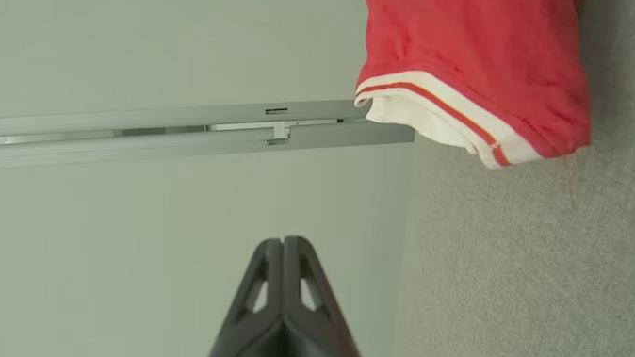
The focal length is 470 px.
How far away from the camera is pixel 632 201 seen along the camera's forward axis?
0.498ft

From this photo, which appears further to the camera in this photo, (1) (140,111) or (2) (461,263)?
(1) (140,111)

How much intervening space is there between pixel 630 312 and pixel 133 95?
1.403ft

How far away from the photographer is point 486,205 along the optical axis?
0.765 ft

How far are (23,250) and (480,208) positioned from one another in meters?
0.485

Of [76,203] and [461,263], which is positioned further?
[76,203]

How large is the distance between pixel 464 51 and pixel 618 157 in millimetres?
60

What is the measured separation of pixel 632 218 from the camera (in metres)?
0.152

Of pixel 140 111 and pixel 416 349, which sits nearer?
pixel 416 349

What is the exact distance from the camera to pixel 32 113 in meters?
0.439

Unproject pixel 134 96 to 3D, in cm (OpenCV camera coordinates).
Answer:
(-18.2, -8.2, 45.1)

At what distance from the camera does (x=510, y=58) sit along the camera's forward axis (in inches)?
6.37

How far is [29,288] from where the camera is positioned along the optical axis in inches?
20.24

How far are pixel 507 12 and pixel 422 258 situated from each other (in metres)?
0.193

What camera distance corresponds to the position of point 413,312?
353 millimetres

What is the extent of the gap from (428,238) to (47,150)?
381 millimetres

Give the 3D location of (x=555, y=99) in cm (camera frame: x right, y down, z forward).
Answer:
(7.7, -2.5, 16.1)

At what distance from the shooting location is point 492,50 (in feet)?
0.539

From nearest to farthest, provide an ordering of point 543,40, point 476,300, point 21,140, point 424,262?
point 543,40 → point 476,300 → point 424,262 → point 21,140

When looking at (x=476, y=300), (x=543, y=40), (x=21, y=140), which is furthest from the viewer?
(x=21, y=140)

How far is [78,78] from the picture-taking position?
0.437 m

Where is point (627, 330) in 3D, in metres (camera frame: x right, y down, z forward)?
(0.100, 0.049, 0.156)

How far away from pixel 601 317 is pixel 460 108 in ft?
0.288
